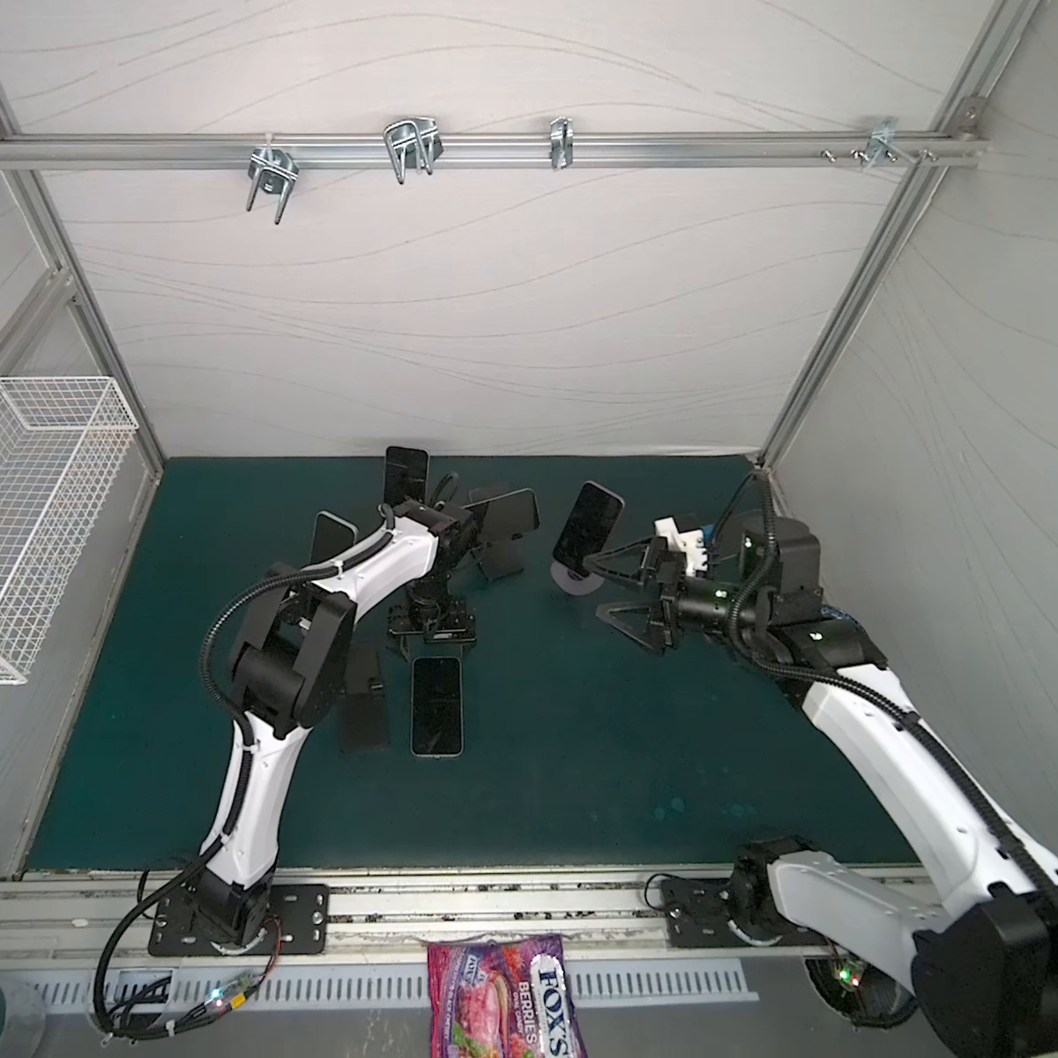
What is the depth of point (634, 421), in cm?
122.2
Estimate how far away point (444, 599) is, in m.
0.84
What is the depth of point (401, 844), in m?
0.80
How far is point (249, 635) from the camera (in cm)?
58.4
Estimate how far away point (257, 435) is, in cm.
120.5
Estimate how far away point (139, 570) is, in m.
1.08
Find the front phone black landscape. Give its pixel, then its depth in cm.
(441, 715), 90.0 cm
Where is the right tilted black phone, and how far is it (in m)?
(595, 503), 0.976 m
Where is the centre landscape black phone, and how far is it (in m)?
(473, 525), 0.871 m
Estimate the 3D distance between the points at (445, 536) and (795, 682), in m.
0.38
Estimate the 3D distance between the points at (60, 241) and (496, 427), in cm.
73.6
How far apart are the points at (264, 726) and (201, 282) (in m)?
0.71
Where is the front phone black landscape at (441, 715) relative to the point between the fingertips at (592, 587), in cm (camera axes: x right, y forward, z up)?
-17.4, 15.4, -19.5
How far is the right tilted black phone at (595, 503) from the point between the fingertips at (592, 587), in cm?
25.9
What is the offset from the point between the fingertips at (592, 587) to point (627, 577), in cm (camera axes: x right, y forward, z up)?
1.7, -8.3, 2.0
